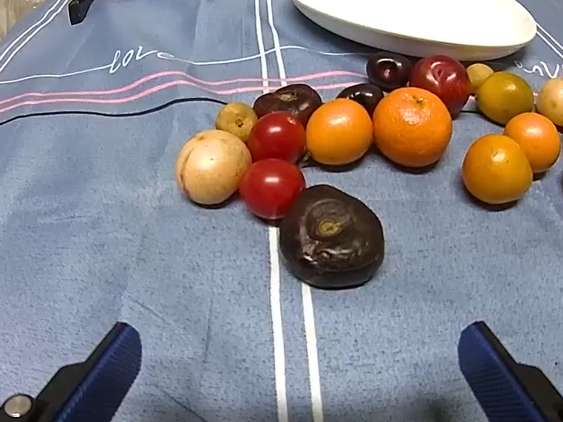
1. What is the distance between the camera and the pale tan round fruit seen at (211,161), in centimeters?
Close to 18.5cm.
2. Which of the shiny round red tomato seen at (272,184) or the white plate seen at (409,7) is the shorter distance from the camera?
The shiny round red tomato is closer.
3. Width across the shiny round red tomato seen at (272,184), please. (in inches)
Just about 1.0in.
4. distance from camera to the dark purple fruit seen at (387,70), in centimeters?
Roughly 25.1cm from the viewpoint.
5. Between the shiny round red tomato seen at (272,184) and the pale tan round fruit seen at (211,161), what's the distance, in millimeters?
Somewhere around 33mm.
